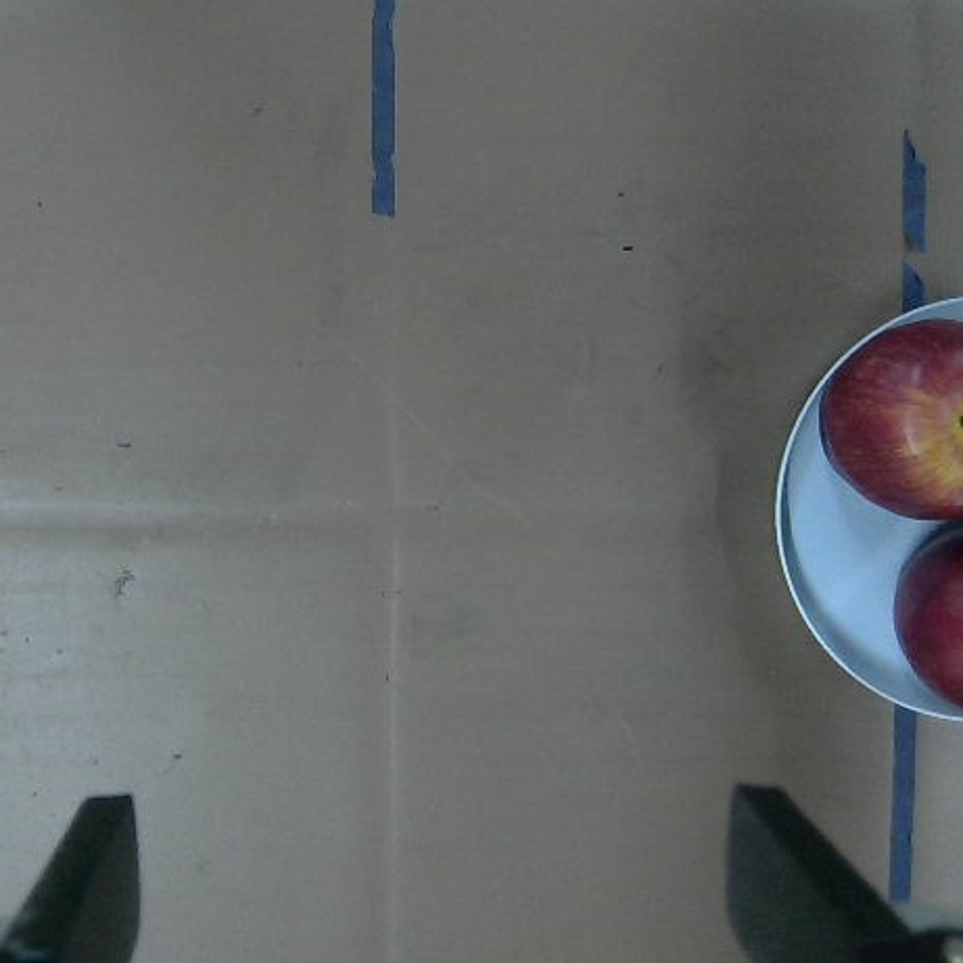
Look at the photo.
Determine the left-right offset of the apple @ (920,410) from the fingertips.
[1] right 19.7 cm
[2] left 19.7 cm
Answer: 1
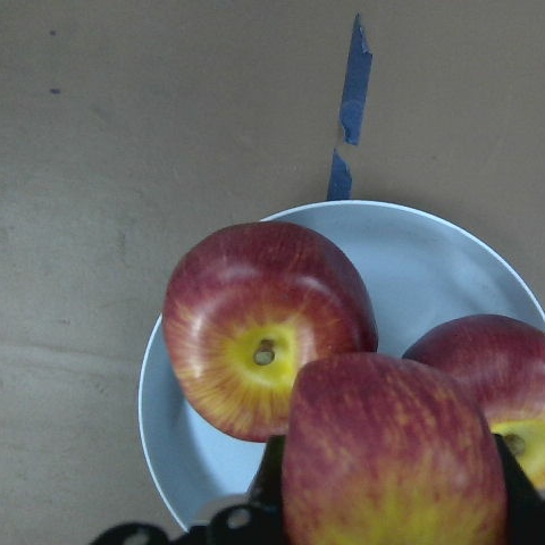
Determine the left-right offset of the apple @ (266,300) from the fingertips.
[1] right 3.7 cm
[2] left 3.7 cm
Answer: 2
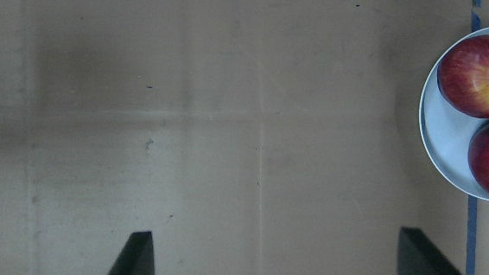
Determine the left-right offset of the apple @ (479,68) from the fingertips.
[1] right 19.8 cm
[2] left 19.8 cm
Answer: 1
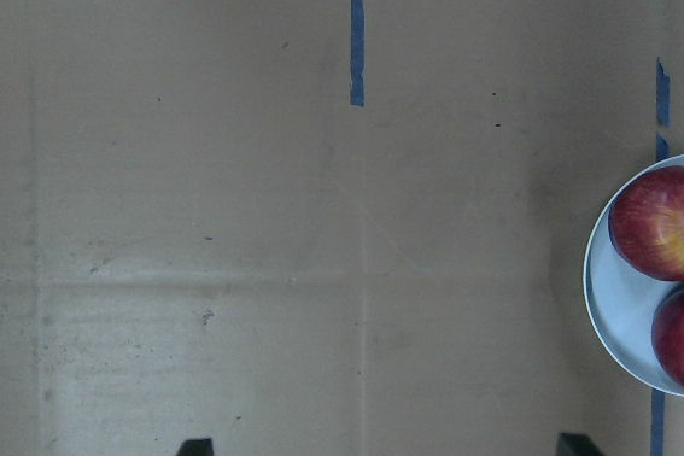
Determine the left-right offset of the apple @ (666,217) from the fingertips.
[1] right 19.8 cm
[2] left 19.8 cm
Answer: 1
